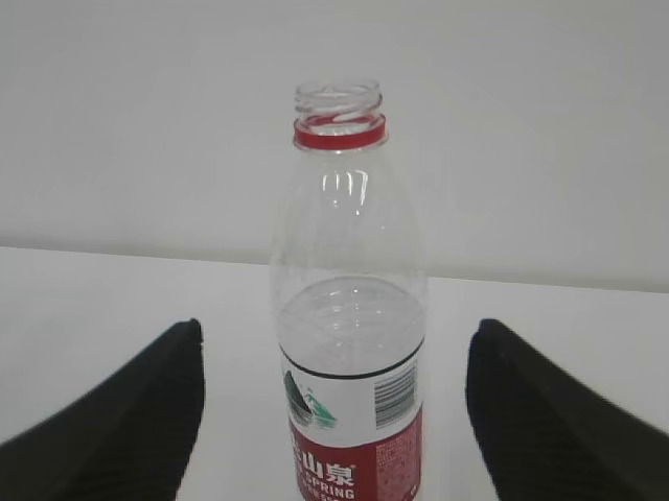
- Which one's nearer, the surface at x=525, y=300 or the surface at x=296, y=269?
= surface at x=296, y=269
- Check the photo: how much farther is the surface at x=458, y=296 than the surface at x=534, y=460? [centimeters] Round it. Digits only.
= 34
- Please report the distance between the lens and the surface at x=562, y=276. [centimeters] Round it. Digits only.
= 45
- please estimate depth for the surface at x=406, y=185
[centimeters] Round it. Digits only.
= 43
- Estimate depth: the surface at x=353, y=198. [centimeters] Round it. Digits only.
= 17
